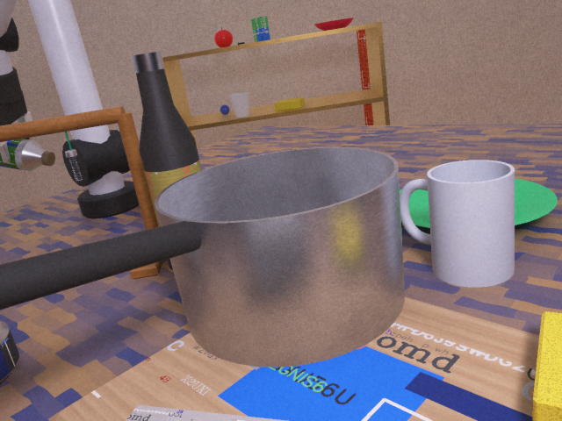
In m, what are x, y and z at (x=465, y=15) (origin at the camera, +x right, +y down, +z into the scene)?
(0.926, -0.979, 2.427)

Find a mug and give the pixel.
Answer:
(467, 221)

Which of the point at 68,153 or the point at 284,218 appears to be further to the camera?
the point at 68,153

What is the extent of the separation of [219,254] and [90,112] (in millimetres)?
316

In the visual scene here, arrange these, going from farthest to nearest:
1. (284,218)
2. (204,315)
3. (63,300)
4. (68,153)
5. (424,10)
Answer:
(424,10), (68,153), (63,300), (204,315), (284,218)

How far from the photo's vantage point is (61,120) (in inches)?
21.53

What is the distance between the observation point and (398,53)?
8.184 feet

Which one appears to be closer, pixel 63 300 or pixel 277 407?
pixel 277 407

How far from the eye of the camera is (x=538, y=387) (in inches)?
10.27

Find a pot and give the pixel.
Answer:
[262,265]

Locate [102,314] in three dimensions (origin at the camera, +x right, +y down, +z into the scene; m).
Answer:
(-0.174, 0.101, 0.471)

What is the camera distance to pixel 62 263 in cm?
25.7

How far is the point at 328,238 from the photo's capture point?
0.32 m

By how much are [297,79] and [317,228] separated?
7.682ft

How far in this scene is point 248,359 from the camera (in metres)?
0.35

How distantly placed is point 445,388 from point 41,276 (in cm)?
24.6

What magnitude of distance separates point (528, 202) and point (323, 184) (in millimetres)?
241

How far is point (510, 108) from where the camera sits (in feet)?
8.44

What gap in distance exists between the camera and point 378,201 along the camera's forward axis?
338 millimetres
